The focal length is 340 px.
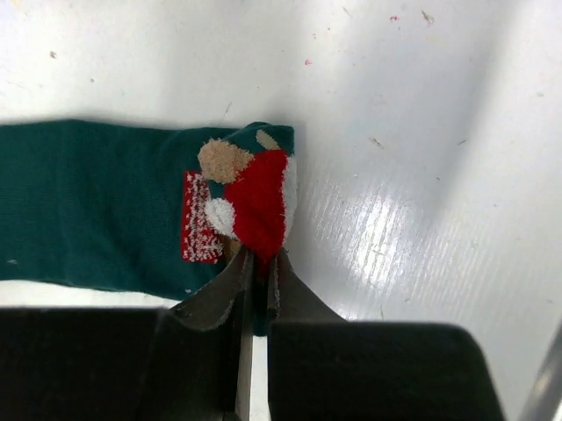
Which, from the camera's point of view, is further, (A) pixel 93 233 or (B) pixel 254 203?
(A) pixel 93 233

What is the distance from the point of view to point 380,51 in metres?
0.157

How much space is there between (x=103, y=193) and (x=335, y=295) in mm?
127

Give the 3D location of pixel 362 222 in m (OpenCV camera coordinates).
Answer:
(0.041, 0.005, 0.171)

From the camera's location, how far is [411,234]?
17.0 cm

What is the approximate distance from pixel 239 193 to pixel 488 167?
0.390 feet

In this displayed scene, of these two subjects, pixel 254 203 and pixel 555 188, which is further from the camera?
pixel 555 188

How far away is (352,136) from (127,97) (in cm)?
11.2

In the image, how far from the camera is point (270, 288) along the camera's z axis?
0.100 meters

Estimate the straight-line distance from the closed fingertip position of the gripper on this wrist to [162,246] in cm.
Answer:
5.3

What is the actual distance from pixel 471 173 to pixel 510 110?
0.032 meters

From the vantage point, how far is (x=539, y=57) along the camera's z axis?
15.2 centimetres

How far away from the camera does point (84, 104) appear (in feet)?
0.559

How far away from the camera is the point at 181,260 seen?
16.1 cm

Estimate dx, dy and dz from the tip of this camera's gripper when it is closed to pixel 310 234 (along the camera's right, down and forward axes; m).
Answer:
(0.021, -0.007, 0.024)

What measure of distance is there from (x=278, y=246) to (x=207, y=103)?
8.1 cm

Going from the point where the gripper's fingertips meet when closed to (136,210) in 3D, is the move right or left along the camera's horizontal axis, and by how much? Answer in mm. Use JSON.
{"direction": "left", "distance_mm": 63}

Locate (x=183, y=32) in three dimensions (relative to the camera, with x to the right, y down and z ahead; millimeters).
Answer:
(-46, -85, 162)

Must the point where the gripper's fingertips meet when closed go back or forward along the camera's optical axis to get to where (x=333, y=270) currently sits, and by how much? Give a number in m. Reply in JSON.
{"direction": "forward", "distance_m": 0.027}

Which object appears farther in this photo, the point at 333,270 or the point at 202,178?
the point at 333,270

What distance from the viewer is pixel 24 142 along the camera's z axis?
0.169 m

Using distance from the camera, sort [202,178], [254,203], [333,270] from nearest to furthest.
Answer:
[254,203], [202,178], [333,270]

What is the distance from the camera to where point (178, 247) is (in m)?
0.161

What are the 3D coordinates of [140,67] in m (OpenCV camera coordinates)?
(-0.067, -0.071, 0.166)

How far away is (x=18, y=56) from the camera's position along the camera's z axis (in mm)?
169

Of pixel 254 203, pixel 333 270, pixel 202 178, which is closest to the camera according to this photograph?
pixel 254 203

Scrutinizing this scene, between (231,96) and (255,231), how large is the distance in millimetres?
72
